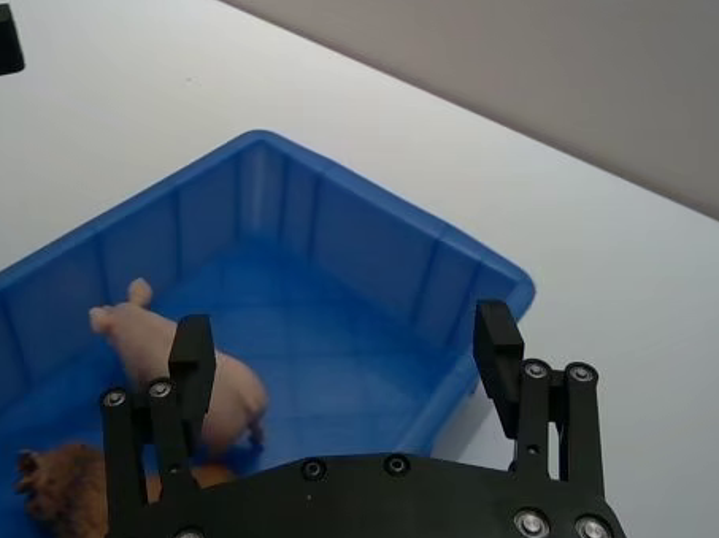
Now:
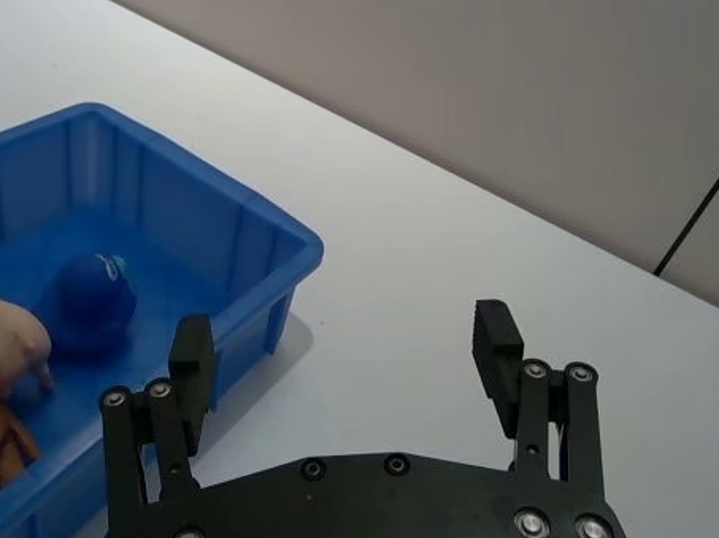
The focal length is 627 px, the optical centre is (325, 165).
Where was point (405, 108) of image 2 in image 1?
[558, 109]
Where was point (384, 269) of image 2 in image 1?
[566, 291]
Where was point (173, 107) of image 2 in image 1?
[314, 118]
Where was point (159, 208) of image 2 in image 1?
[335, 238]
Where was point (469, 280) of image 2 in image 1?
[658, 301]
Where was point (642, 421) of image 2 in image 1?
out of view
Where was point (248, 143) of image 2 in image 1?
[396, 155]
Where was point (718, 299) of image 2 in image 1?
out of view
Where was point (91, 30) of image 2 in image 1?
[218, 41]
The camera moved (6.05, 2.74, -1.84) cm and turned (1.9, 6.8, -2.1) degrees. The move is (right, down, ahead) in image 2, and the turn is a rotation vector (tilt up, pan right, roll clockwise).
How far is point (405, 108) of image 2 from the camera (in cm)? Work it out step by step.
Match in image 1: (558, 109)
Lens distortion: small
Without the rotation = (558, 109) rotated by (-1.9, -6.8, 2.1) degrees = (478, 138)
Disparity in x = 478 - 405 = 73 px
Pixels from centre = 478 - 325 = 153 px
Depth = (focal length · move right - pixels from centre · move ahead) / disparity = (627 · 6.05 - 153 · (-1.84)) / 73 = (3793.35 - (-281.52)) / 73 = 4074.87 / 73 = 55.8 cm
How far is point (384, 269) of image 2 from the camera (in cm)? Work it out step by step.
Match in image 1: (566, 291)
Lens distortion: small
Without the rotation = (566, 291) rotated by (-1.9, -6.8, 2.1) degrees = (480, 315)
Disparity in x = 480 - 384 = 96 px
Pixels from centre = 480 - 325 = 155 px
Depth = (focal length · move right - pixels from centre · move ahead) / disparity = (627 · 6.05 - 155 · (-1.84)) / 96 = (3793.35 - (-285.2)) / 96 = 4078.55 / 96 = 42.5 cm
